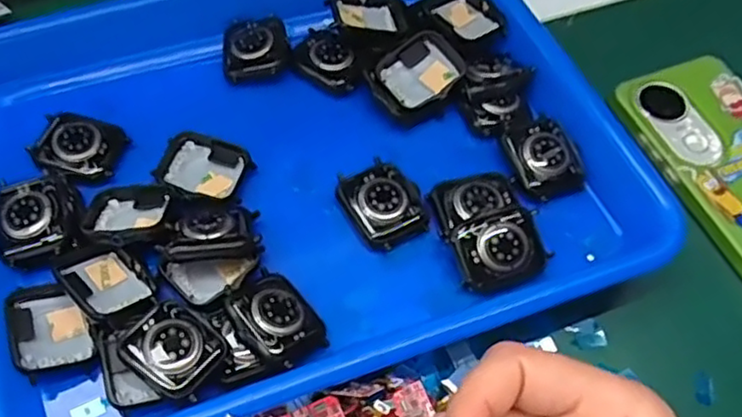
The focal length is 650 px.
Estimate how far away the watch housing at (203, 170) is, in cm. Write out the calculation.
Edge pixels: (164, 155), (243, 179)
True span: about 4.2 cm
Span in the image = sqrt((243 - 164)^2 + (179 - 155)^2) = 83 px
Depth = focal length * true span / span in the image = 650 * 4.2 / 83 = 32.9 cm
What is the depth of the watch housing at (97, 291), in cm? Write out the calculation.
Edge pixels: (64, 255), (126, 326)
True span: about 4.3 cm
Span in the image = sqrt((126 - 64)^2 + (326 - 255)^2) = 94 px
Depth = focal length * true span / span in the image = 650 * 4.3 / 94 = 29.7 cm
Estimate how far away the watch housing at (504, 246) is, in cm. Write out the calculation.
Edge pixels: (458, 265), (540, 238)
True span: about 4.2 cm
Span in the image = sqrt((540 - 458)^2 + (265 - 238)^2) = 86 px
Depth = focal length * true span / span in the image = 650 * 4.2 / 86 = 31.7 cm
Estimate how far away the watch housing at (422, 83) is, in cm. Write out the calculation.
Edge pixels: (381, 106), (450, 44)
True span: about 5.1 cm
Span in the image = sqrt((450 - 381)^2 + (106 - 44)^2) = 93 px
Depth = focal length * true span / span in the image = 650 * 5.1 / 93 = 35.6 cm
